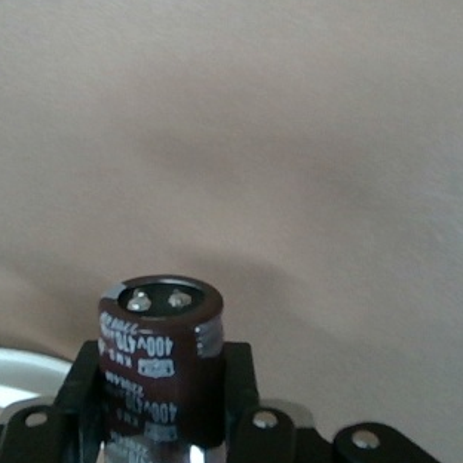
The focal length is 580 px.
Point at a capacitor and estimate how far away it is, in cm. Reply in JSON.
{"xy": [158, 386], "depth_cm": 12.4}
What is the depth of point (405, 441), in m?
0.109
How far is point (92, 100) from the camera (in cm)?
18.5
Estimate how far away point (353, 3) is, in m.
0.172
